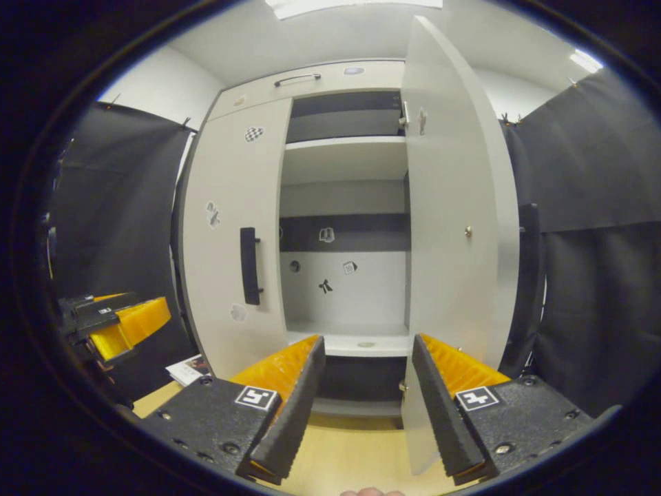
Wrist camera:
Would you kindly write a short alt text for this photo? A fisheye view past black and orange gripper fingers shows a white cabinet with one door standing open.
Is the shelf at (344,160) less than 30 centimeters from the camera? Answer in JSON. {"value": false}
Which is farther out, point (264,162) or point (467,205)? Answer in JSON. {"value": "point (264,162)"}
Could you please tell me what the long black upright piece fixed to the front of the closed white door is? It is a door handle.
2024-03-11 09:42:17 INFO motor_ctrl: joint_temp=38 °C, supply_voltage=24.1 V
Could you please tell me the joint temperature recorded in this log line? 38 °C
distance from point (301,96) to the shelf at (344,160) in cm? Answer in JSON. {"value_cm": 20.9}
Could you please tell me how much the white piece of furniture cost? I'm sorry, but the photo doesn't show what it cost.
